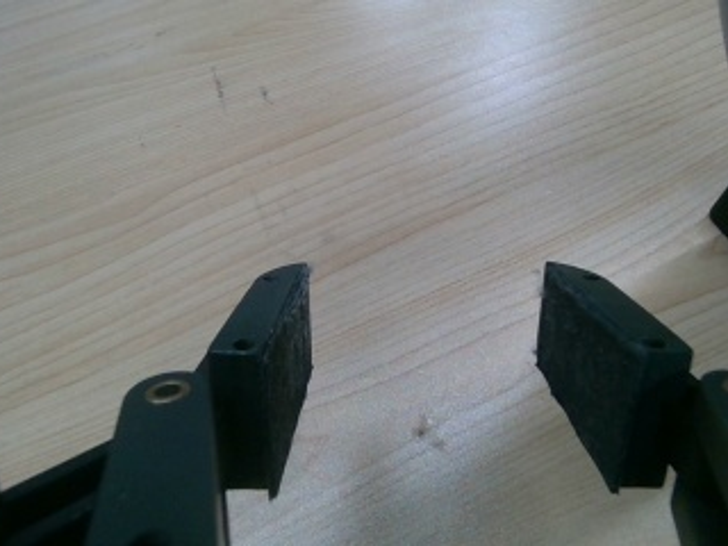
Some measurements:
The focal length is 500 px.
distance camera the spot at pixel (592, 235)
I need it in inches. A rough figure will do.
7 in
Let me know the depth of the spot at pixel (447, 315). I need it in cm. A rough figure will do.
17 cm
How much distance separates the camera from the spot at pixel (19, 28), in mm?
323 mm
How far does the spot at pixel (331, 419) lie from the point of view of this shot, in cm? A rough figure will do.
15 cm
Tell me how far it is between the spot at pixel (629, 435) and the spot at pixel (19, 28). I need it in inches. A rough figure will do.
16 in
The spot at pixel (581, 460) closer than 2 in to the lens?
no
